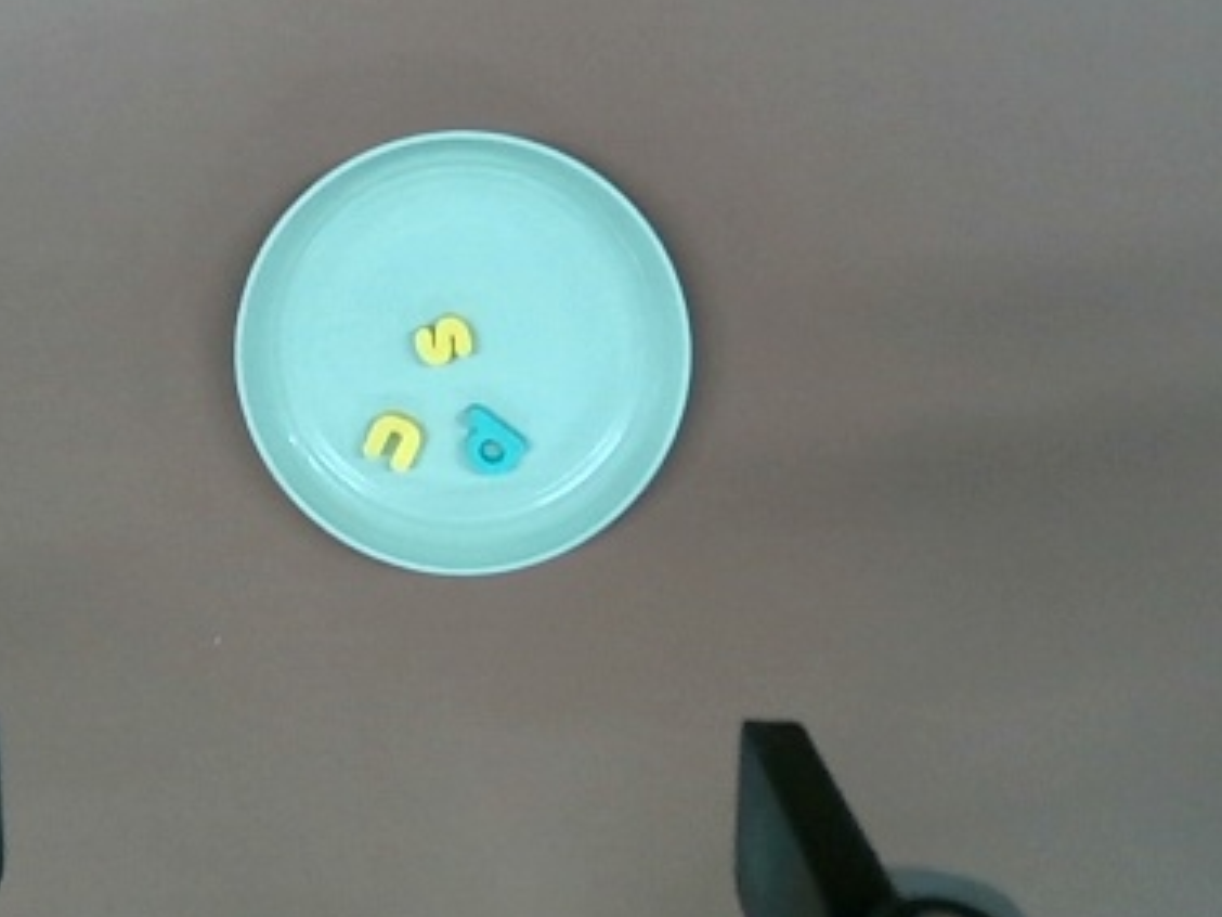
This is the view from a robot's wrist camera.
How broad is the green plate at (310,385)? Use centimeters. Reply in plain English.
The green plate at (310,385) is roughly 20.0 cm across.

